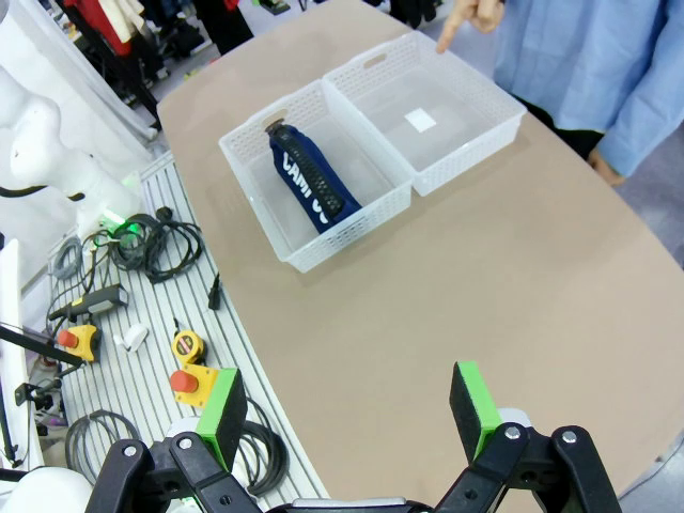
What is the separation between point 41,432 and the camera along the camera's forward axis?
0.70 metres

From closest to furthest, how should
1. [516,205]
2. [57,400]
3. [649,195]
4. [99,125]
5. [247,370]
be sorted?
[516,205]
[247,370]
[57,400]
[649,195]
[99,125]

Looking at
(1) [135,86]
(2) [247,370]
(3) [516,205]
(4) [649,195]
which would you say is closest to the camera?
(3) [516,205]

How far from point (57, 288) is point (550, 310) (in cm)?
116.7

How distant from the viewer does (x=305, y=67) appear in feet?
2.55

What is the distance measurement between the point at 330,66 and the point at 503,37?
36.5cm

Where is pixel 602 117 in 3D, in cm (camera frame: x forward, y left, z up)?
(51.6, -43.5, 24.6)

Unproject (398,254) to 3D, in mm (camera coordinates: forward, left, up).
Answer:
(548, -78, 12)

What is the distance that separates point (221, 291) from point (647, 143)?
2.696ft

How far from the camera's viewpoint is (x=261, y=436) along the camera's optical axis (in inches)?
23.81

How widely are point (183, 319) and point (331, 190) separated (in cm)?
44.1

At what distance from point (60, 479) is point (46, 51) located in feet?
5.66

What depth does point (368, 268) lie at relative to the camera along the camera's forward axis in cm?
55.0

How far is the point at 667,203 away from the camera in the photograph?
1.31 metres

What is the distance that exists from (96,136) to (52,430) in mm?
1508

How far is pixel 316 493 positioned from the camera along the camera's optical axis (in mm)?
561

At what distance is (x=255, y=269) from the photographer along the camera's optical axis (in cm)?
59.8

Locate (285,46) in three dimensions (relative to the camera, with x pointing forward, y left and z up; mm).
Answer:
(839, 139, 528)

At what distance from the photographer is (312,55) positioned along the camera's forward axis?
2.605ft

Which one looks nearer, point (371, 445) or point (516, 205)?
point (371, 445)

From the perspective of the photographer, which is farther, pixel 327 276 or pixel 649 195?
pixel 649 195

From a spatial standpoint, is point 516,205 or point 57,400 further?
point 57,400

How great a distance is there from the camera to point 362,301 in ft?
1.75
